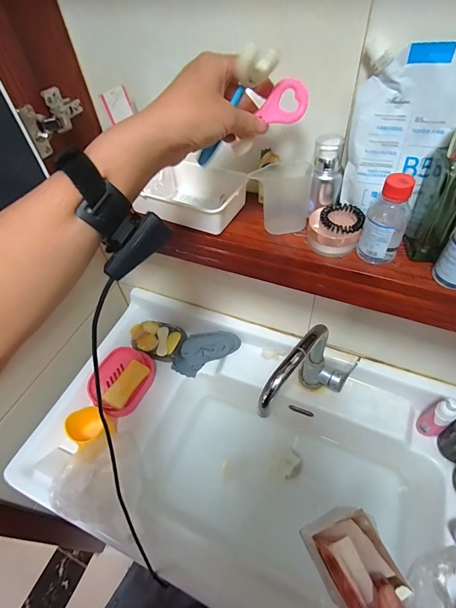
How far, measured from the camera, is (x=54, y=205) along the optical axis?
239 mm

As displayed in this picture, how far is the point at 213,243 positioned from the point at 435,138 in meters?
0.282

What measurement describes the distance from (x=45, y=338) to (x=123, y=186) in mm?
633

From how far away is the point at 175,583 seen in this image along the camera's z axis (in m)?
0.527

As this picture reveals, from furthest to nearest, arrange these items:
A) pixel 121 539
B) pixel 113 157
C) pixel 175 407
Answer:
1. pixel 175 407
2. pixel 121 539
3. pixel 113 157

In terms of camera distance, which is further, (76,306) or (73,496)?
(76,306)

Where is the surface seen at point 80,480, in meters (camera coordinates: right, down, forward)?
(-0.263, 0.313, 0.596)

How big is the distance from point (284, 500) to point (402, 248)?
24.03 inches

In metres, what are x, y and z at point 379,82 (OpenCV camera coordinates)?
(0.156, -0.228, 0.345)

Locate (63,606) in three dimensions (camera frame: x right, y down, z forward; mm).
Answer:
(-573, 1051, 1163)

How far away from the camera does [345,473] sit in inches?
28.40

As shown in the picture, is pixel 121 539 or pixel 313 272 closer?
pixel 313 272

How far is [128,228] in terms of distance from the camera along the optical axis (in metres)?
0.292

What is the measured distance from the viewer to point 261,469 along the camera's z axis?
762mm

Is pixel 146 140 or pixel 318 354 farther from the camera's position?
pixel 318 354

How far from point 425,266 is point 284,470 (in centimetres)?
56.7

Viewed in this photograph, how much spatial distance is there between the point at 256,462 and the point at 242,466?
0.109 feet

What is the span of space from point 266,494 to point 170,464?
229 mm

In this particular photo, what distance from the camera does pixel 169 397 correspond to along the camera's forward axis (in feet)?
2.581

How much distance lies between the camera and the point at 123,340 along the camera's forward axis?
0.876 meters

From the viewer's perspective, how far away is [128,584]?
1.170 meters

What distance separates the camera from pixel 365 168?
1.281 feet

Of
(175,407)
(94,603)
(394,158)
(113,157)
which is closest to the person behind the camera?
(113,157)
